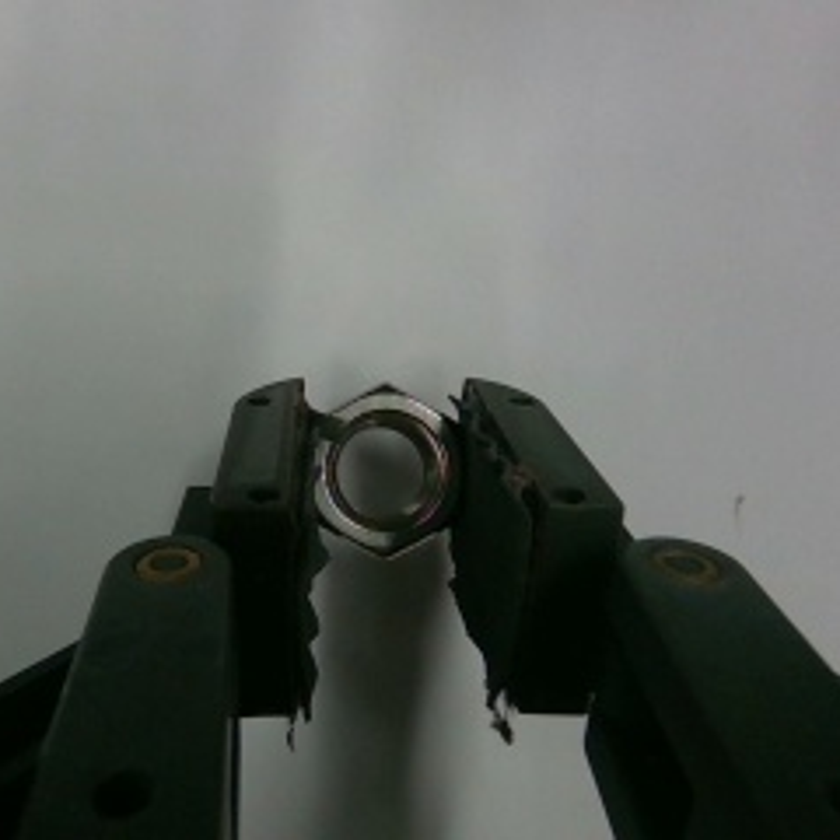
How wide is the shiny metal hex nut where the fingers would close on it?
[A] 18 mm
[B] 28 mm
[C] 70 mm
[D] 45 mm
A
How far from the camera would you say the shiny metal hex nut is?
[A] 96 mm
[B] 58 mm
[C] 35 mm
[D] 159 mm
A
